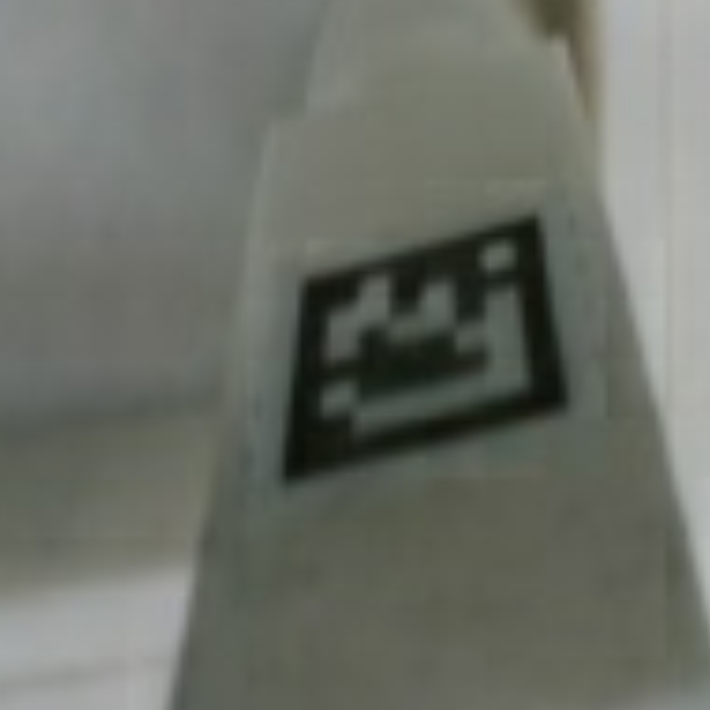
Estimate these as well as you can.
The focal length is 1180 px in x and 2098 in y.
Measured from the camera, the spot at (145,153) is 16 cm away.
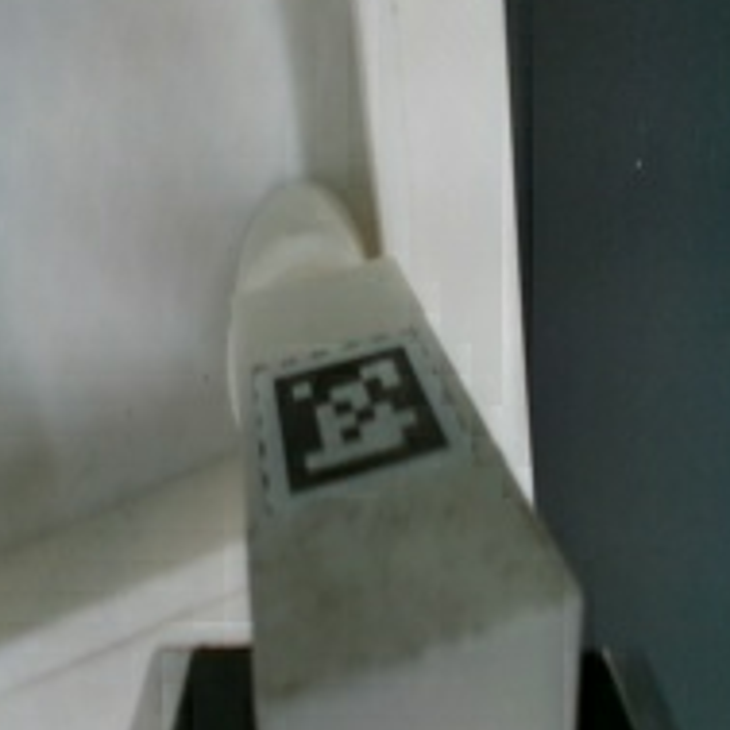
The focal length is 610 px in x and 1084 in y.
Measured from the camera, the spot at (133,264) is 14 cm away.
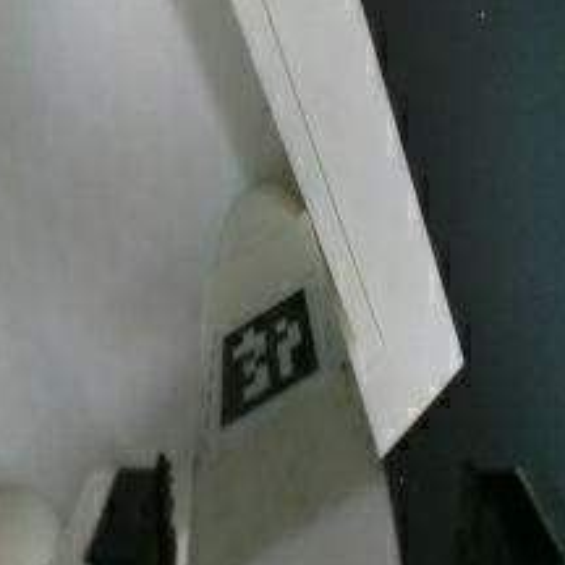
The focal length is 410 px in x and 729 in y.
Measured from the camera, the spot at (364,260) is 12 cm away.
